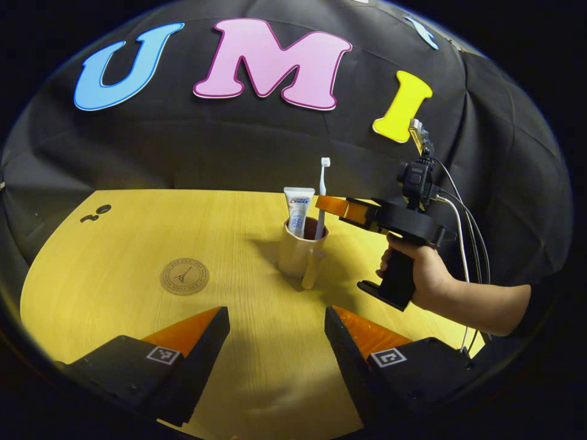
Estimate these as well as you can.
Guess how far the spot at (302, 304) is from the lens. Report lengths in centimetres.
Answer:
Looks like 29.6 centimetres.
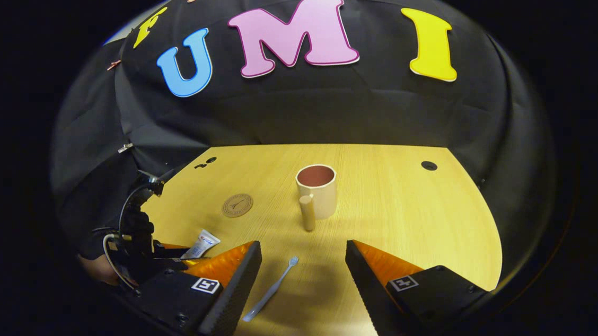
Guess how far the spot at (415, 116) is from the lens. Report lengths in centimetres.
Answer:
Looks like 42.5 centimetres.
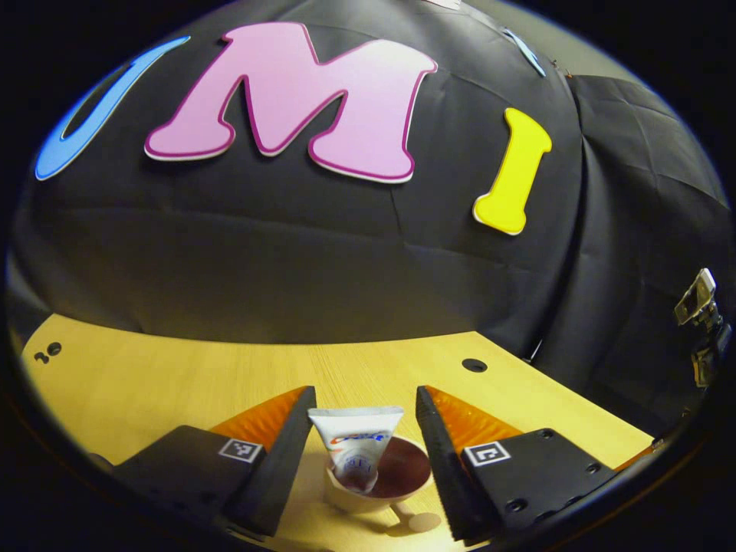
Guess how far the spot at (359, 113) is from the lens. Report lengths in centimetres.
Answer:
Looks like 25.3 centimetres.
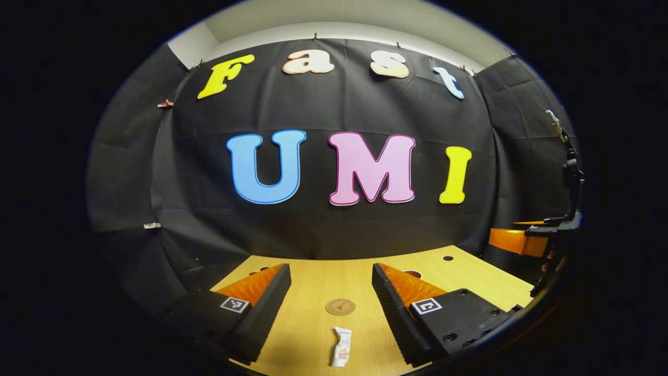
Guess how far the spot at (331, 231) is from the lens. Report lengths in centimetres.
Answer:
Looks like 68.1 centimetres.
